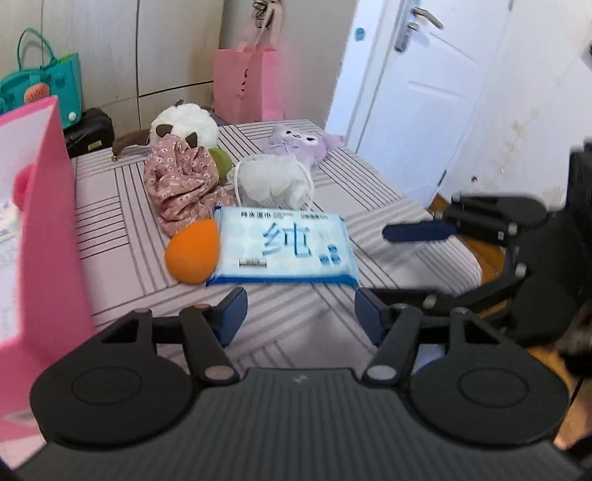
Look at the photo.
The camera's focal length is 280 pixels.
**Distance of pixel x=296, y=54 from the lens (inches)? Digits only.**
26.0

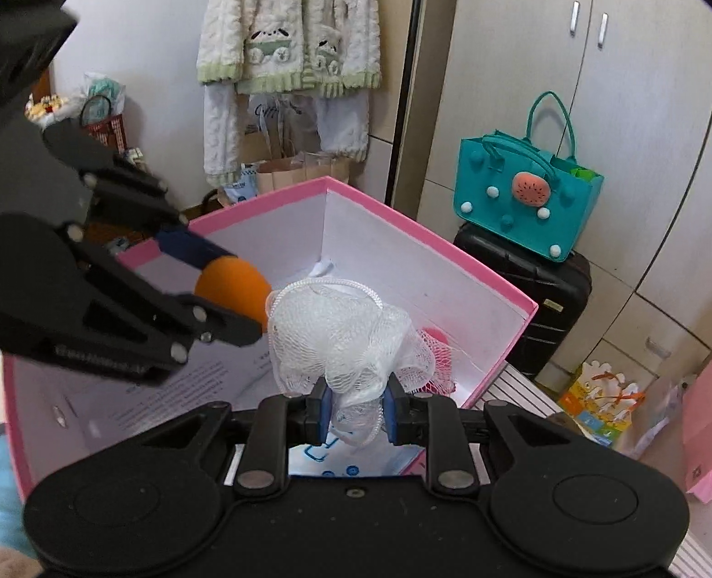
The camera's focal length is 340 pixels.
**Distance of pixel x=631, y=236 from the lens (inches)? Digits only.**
25.5

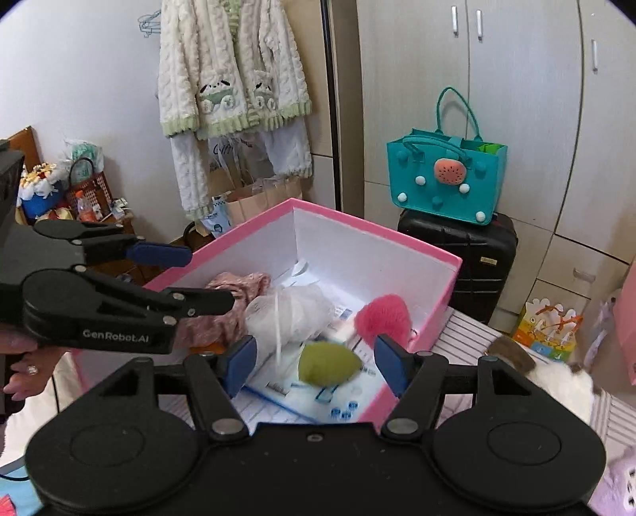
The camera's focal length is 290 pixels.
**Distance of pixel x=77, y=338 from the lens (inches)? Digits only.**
4.0

